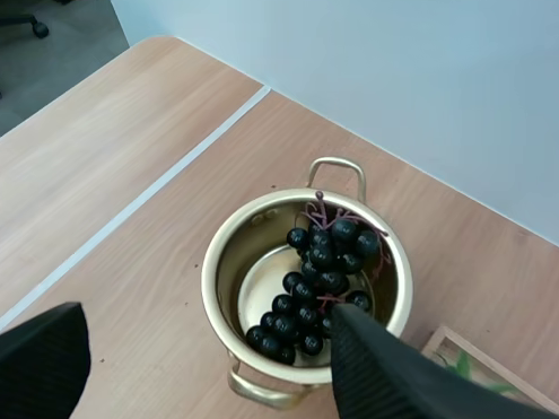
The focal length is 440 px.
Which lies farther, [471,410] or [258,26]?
[258,26]

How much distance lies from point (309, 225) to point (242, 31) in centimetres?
27.1

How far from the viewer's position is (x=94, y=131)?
0.542 metres

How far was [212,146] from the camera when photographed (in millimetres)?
521

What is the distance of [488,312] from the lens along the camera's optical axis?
402mm

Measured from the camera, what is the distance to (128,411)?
0.365 m

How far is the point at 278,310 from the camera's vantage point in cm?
37.2

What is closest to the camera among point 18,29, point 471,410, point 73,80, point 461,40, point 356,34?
point 471,410

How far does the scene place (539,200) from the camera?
41.1 centimetres

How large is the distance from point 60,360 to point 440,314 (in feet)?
1.195

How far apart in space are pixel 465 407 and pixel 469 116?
0.377 m

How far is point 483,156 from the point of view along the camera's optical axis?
0.418 metres

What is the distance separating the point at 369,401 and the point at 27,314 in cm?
42.3

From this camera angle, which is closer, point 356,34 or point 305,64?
point 356,34

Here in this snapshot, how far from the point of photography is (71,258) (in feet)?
1.463

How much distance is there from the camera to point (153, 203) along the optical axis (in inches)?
18.86

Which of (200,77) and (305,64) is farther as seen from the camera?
(200,77)

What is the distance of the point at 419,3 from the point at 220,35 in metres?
0.288

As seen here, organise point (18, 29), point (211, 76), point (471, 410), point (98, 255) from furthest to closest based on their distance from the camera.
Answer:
point (18, 29)
point (211, 76)
point (98, 255)
point (471, 410)

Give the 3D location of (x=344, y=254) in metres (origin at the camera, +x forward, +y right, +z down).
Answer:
(0.366, 0.053, 0.037)

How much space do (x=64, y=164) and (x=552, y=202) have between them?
51.7 centimetres

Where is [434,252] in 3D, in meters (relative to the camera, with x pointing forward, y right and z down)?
(0.436, 0.150, 0.042)

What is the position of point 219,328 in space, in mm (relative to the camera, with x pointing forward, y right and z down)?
(325, -45, 88)
